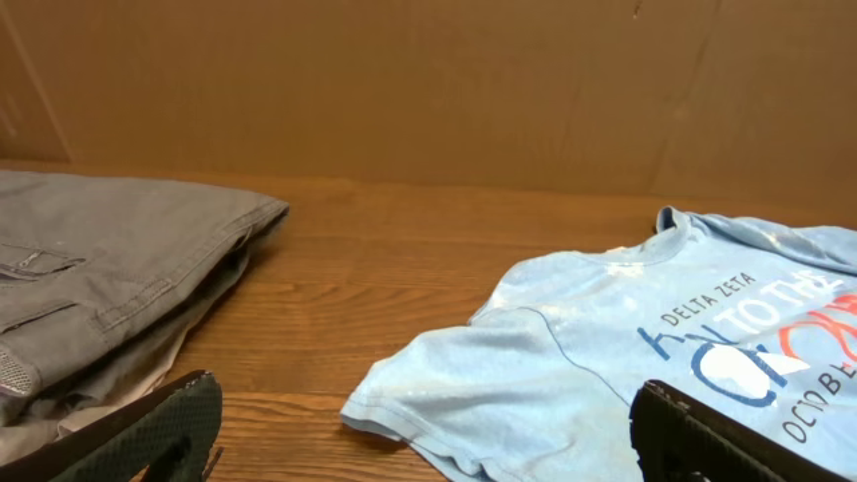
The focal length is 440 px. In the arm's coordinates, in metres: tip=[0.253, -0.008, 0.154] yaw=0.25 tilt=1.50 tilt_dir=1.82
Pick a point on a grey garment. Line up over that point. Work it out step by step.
Grey garment: pixel (114, 243)
Where the gripper would land: below the picture
Offset right in the picture: about -0.217 m
Offset up in the picture: about 0.200 m
Picture right, in the arm's axes = (cos(yaw), sin(yaw)) = (cos(0.25), sin(0.25)) = (0.969, 0.247)
Picture up, in the arm's axes = (-sin(yaw), cos(yaw)) = (-0.247, 0.969)
Move = offset right * picture right + offset up * picture up = -0.217 * (0.969, 0.247) + 0.200 * (-0.247, 0.969) = (-0.260, 0.140) m
Target = tip + move = (0.253, -0.008) + (-0.260, 0.140) = (-0.007, 0.132) m
Distance to move = sqrt((-0.260)^2 + 0.140^2) = 0.295 m
Lined up already (within 0.02 m)? 0.295 >= 0.02, so no
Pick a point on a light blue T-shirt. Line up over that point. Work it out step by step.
Light blue T-shirt: pixel (713, 309)
Where the gripper would land: below the picture
Offset right in the picture: about 0.282 m
Offset up in the picture: about 0.257 m
Picture right, in the arm's axes = (cos(yaw), sin(yaw)) = (cos(0.25), sin(0.25)) = (0.969, 0.247)
Picture up, in the arm's axes = (-sin(yaw), cos(yaw)) = (-0.247, 0.969)
Move = offset right * picture right + offset up * picture up = 0.282 * (0.969, 0.247) + 0.257 * (-0.247, 0.969) = (0.210, 0.319) m
Target = tip + move = (0.253, -0.008) + (0.210, 0.319) = (0.463, 0.311) m
Distance to move = sqrt(0.210^2 + 0.319^2) = 0.382 m
Lined up already (within 0.02 m)? 0.382 >= 0.02, so no
